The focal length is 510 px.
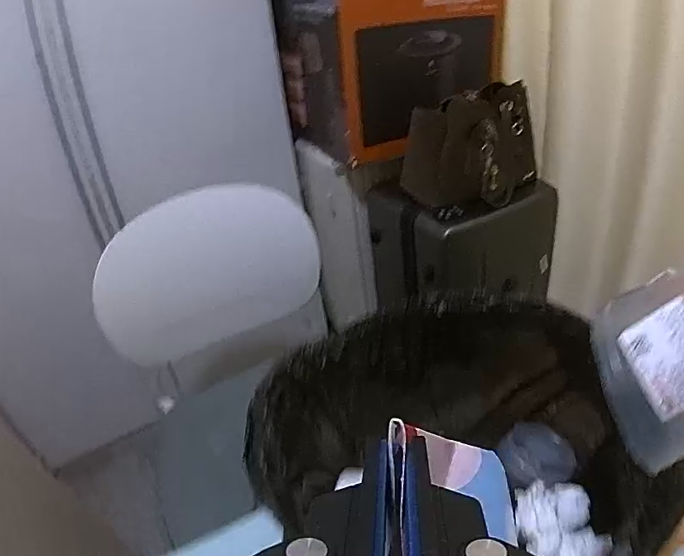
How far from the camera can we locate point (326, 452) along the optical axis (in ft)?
1.157

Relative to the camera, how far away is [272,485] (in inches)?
9.73

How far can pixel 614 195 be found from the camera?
1.000m

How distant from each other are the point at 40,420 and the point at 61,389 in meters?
0.124

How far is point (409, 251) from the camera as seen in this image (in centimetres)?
109.8

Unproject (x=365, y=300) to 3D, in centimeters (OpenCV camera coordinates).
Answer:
(6.4, 6.1, 139.4)

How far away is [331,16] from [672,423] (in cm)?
96.4

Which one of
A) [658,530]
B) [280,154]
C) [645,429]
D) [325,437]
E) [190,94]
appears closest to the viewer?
[645,429]

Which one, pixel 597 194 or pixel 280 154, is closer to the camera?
pixel 597 194

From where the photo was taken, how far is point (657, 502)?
0.203 metres

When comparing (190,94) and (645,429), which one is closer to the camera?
(645,429)

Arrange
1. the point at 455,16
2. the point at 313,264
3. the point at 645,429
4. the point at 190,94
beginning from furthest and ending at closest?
the point at 190,94 → the point at 455,16 → the point at 313,264 → the point at 645,429

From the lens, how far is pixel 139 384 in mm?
1355

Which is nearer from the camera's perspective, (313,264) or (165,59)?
(313,264)

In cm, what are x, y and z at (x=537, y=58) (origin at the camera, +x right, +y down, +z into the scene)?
(42.7, -50.9, 102.3)

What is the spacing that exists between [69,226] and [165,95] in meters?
0.367

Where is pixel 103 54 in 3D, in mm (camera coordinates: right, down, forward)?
(-520, -487, 939)

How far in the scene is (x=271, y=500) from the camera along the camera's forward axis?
240 mm

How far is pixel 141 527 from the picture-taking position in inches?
46.66

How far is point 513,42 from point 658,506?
3.686 feet

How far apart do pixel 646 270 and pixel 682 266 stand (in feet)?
0.283

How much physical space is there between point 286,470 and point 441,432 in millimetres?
190

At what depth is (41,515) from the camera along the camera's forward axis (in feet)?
2.375
